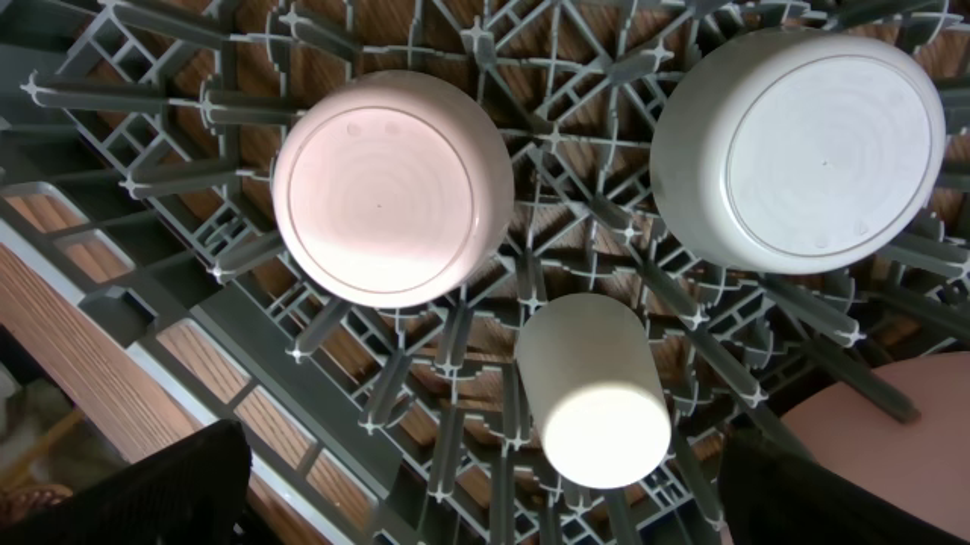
width (the white cup seen at (587, 370)) (centimetres) = 5.9
the white cup seen at (587, 370) maximum length (centimetres) = 9.8
sensor-to-white cup seen at (587, 370) distance (centimetres) = 21.6
